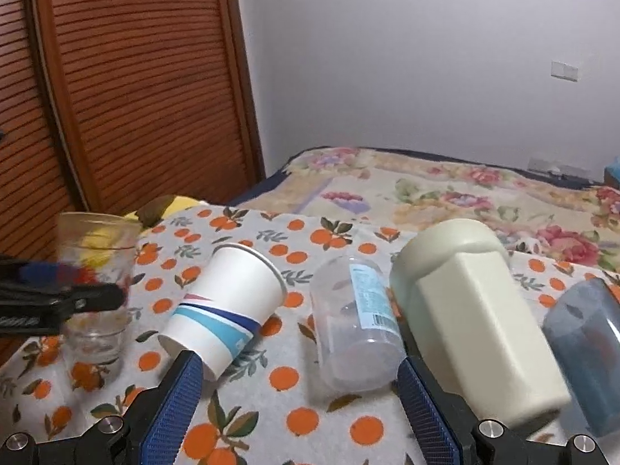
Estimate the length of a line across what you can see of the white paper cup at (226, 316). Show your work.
True span ≈ 5.6 cm
Opposite edges: (190, 289), (254, 337)
Span in the image = √((254 − 190)² + (337 − 289)²) = 80 px
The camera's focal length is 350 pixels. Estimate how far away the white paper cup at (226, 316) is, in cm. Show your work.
Depth = focal length × true span ÷ span in the image = 350 × 5.6 ÷ 80 = 24.5 cm
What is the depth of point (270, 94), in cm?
211.6
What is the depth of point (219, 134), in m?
1.107
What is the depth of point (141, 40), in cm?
71.4
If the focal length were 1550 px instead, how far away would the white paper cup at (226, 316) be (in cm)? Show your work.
Depth = focal length × true span ÷ span in the image = 1550 × 5.6 ÷ 80 = 108.5 cm
